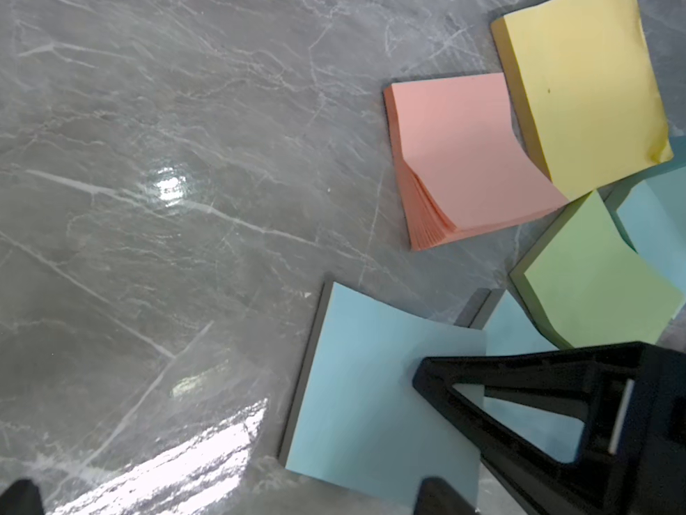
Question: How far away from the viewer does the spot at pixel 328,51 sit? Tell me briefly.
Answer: Estimated at 22.5 cm.

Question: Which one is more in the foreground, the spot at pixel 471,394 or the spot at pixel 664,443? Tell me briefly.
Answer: The nearer one is the spot at pixel 664,443.

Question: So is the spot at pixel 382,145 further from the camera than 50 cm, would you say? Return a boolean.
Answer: False

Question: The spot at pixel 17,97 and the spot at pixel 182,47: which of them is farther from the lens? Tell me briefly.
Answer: Farther: the spot at pixel 182,47

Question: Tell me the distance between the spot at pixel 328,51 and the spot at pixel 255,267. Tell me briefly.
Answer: Around 10.4 cm.

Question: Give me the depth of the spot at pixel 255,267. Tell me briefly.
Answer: I'd say 20.0 cm.

